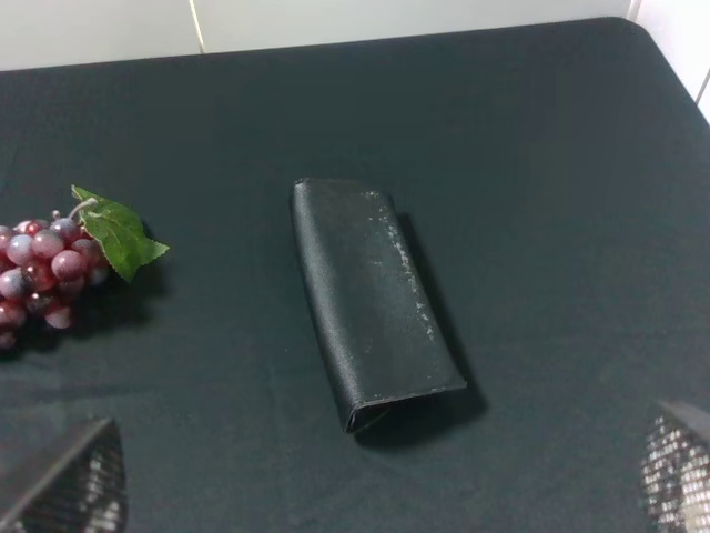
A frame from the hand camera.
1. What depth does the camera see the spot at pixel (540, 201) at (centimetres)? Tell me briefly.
About 50.3 centimeters.
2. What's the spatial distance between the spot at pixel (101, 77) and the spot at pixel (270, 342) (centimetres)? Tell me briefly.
Approximately 33.3 centimeters.
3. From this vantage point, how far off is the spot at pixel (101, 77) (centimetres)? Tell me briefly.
Depth: 60.8 centimeters.
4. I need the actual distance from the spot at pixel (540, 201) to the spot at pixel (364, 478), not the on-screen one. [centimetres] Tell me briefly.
Roughly 25.0 centimeters.
